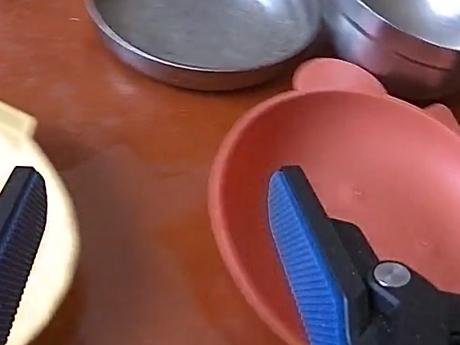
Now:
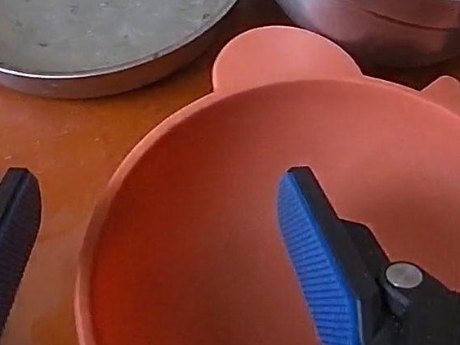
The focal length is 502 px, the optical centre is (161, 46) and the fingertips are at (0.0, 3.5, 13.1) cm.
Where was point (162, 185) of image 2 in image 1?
[259, 148]
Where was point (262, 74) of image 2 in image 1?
[325, 85]
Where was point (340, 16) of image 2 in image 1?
[376, 55]
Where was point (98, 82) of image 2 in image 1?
[216, 78]
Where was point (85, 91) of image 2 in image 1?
[201, 84]
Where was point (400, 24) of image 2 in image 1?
[414, 63]
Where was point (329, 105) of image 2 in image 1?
[364, 109]
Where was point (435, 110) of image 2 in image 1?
[432, 123]
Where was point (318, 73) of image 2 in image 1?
[359, 89]
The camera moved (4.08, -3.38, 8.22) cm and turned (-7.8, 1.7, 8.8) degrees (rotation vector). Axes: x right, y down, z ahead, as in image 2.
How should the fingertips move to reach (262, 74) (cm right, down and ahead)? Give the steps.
Same point in image 1: (325, 85)
Lens distortion: small
With the camera's turn undone = (325, 85) rotated by (7.8, -1.7, -8.8) degrees = (308, -7)
Parallax in y = -7 - 74 = -81 px
Pixels from centre = -7 - 46 = -53 px
Depth = (focal length * move down - pixels from centre * move ahead) / parallax = (502 * (-3.38) - (-53) * 8.22) / (-81) = (-1696.76 - (-435.66)) / (-81) = -1261.1 / (-81) = 15.6 cm
Right of the camera = (x - centre x) * depth / focal length = (262 - 161) * 15.6 / 502 = 3.1 cm
Down from the camera = (y - centre y) * depth / focal length = (74 - 46) * 15.6 / 502 = 0.9 cm
Offset = (right, down, depth) - fingertips = (3.1, 0.9, 15.6) - (0.0, 3.5, 13.1) = (3.1, -2.6, 2.5) cm
Between the fingers? no
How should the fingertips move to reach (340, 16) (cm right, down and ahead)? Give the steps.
Same point in image 1: (376, 55)
Lens distortion: large, but it mostly cancels out here
With the camera's turn undone = (376, 55) rotated by (7.8, -1.7, -8.8) degrees = (355, -45)
Parallax in y = -45 - 16 = -61 px
Pixels from centre = -45 - 46 = -91 px
Depth = (focal length * move down - pixels from centre * move ahead) / parallax = (502 * (-3.38) - (-91) * 8.22) / (-61) = (-1696.76 - (-748.02)) / (-61) = -948.74 / (-61) = 15.6 cm
Right of the camera ≈ 5.8 cm
Down from the camera ≈ -1.0 cm
Offset = (right, down, depth) - fingertips = (5.8, -1.0, 15.6) - (0.0, 3.5, 13.1) = (5.8, -4.5, 2.5) cm
Between the fingers? no
